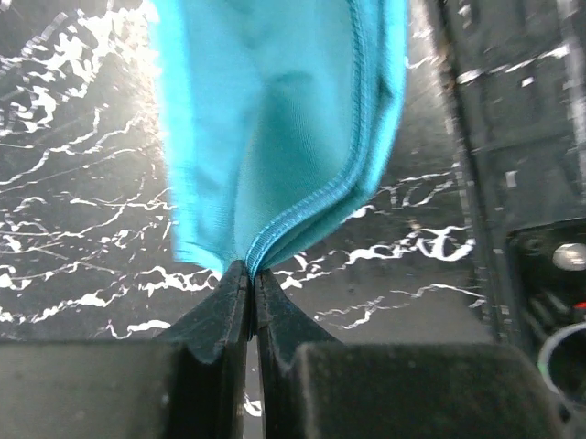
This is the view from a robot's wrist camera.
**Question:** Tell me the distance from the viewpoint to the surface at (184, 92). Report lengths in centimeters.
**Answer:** 30.5 cm

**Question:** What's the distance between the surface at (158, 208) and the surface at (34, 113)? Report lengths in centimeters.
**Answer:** 14.7 cm

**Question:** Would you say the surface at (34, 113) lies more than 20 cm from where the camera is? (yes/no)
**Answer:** yes

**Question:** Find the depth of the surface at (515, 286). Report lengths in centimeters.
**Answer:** 30.3 cm

